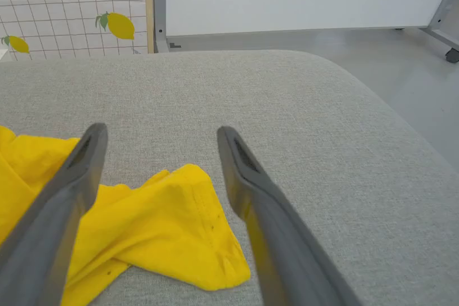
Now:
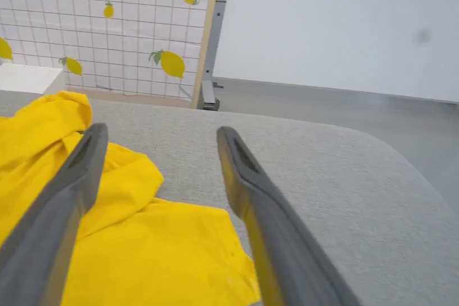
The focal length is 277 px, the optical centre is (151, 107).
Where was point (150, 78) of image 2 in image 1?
[101, 45]
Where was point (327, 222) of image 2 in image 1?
[261, 129]
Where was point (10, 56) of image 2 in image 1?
out of view
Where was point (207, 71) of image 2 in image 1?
[160, 30]
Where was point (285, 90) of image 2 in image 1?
[240, 39]
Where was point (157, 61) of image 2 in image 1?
[104, 25]
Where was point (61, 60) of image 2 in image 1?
[3, 39]
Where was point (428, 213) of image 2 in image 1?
[365, 109]
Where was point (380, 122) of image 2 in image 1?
[333, 55]
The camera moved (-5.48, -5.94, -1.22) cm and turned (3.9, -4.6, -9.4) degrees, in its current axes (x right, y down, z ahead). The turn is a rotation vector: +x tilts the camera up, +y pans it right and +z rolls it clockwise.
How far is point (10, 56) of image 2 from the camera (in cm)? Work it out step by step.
In image 1: out of view, so can't triangulate
Depth by eye ≈ 93.5 cm
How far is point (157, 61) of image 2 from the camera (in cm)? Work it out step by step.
In image 1: (104, 25)
Lens distortion: small
Corrected for the turn = (104, 25) rotated by (-3.9, 4.6, 9.4) degrees = (139, 41)
Shift in y = 41 - 61 = -20 px
Pixels from centre = 41 - 107 = -66 px
Depth = (focal length * move down - pixels from centre * move ahead) / shift = (277 * (-5.94) - (-66) * (-1.22)) / (-20) = (-1645.38 - 80.52) / (-20) = -1725.9 / (-20) = 86.3 cm
